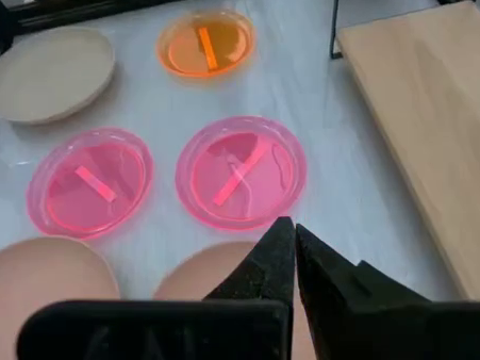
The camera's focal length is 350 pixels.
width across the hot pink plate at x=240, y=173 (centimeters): 15.7
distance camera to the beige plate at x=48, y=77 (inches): 21.1
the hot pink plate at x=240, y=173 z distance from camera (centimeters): 41.6
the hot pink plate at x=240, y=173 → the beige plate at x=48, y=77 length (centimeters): 35.9
